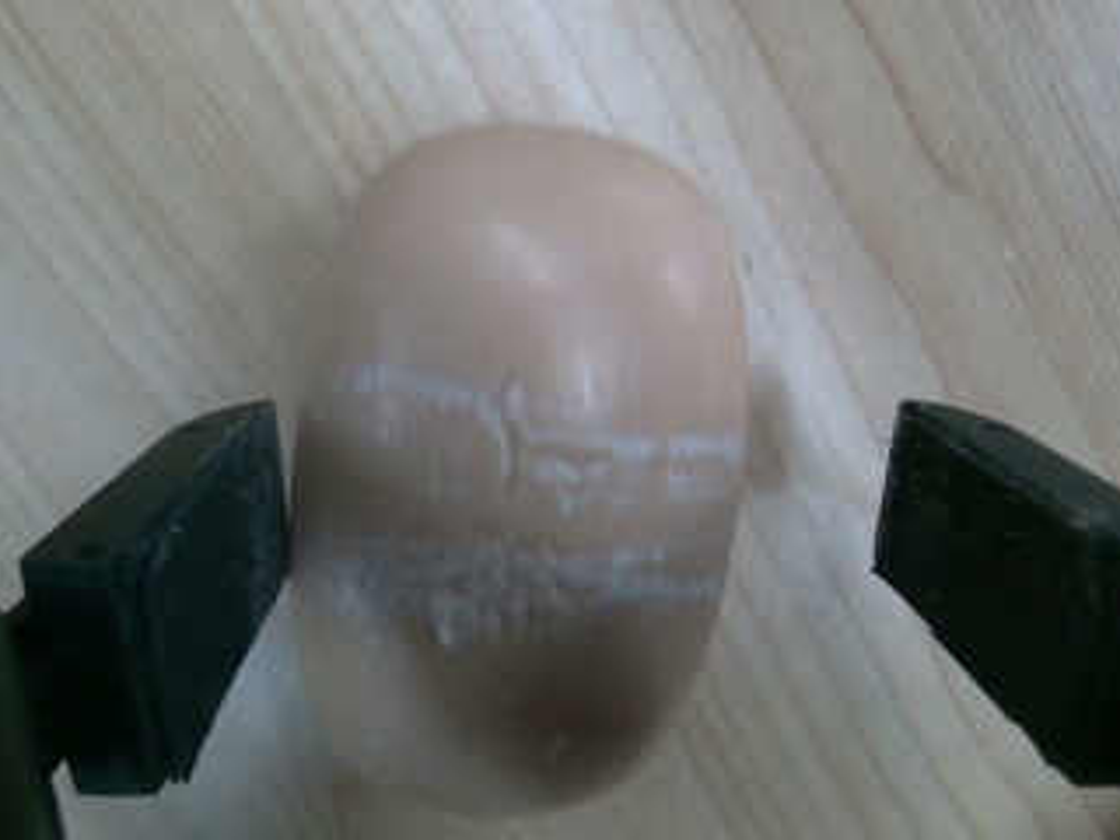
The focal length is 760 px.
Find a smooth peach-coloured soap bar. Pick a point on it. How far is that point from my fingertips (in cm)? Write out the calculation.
Where the fingertips would meet: at (601, 463), depth: about 11.2 cm
Smooth peach-coloured soap bar: at (519, 467), depth: about 7.9 cm
Ahead = object depth - fingertip depth = 7.9 - 11.2 = -3.3 cm
Right of the fingertips: about -1.1 cm
Down from the fingertips: about -0.2 cm
Straight-line distance = sqrt(ahead^2 + right^2 + down^2) = sqrt((-3.3)^2 + (-1.1)^2 + (-0.2)^2) = 3.5 cm
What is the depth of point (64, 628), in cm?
6.0
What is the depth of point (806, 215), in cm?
11.4
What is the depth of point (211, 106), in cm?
10.5
